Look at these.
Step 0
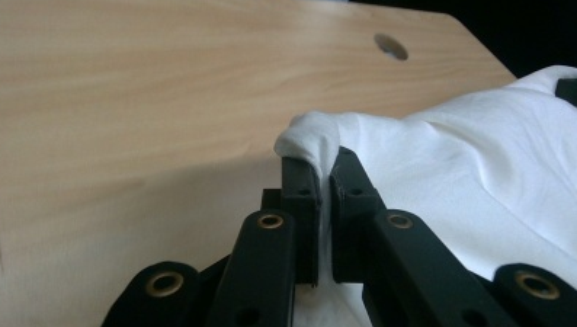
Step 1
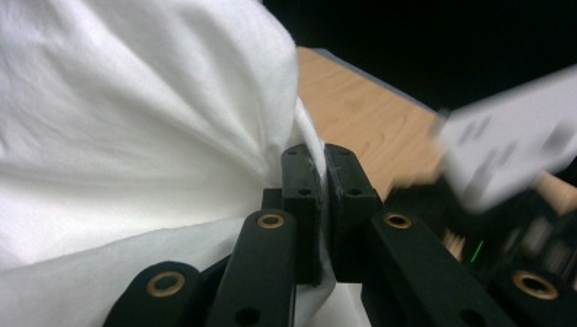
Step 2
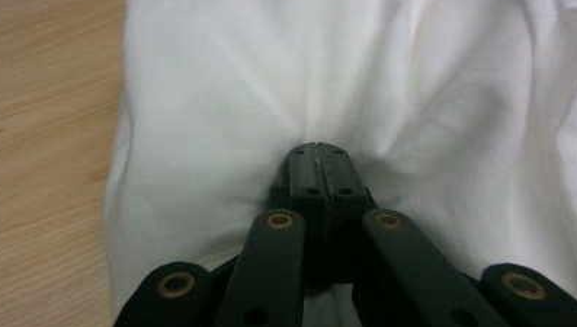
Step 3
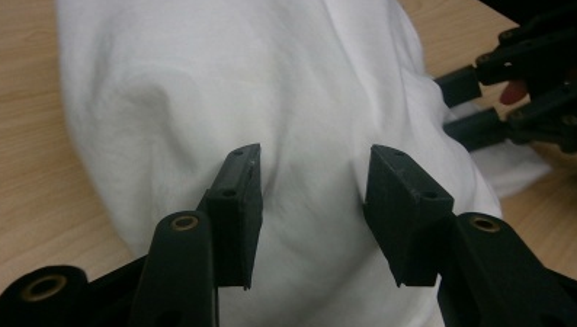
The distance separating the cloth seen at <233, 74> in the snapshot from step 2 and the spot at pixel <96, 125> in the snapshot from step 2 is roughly 9.1 cm.
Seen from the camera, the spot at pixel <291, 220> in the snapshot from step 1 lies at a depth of 7.3 cm.
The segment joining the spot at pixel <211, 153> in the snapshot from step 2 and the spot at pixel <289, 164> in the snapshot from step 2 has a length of 3.5 cm.
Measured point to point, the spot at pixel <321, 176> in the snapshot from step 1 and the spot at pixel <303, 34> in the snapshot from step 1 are 137.7 cm apart.
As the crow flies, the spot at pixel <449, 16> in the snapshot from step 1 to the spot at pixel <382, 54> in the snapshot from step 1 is 24.9 cm.
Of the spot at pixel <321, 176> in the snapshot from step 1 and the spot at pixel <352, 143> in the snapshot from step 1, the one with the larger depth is the spot at pixel <352, 143> in the snapshot from step 1.
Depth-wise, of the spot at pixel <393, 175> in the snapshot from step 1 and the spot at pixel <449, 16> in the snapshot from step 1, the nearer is the spot at pixel <393, 175> in the snapshot from step 1.
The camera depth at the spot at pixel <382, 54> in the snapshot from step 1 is 113.1 cm.
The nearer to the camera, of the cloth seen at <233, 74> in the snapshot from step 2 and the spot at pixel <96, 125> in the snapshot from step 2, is the cloth seen at <233, 74> in the snapshot from step 2.
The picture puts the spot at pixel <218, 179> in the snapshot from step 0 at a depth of 19.0 cm.
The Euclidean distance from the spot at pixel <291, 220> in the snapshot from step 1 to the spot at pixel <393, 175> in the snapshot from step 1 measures 31.2 cm.
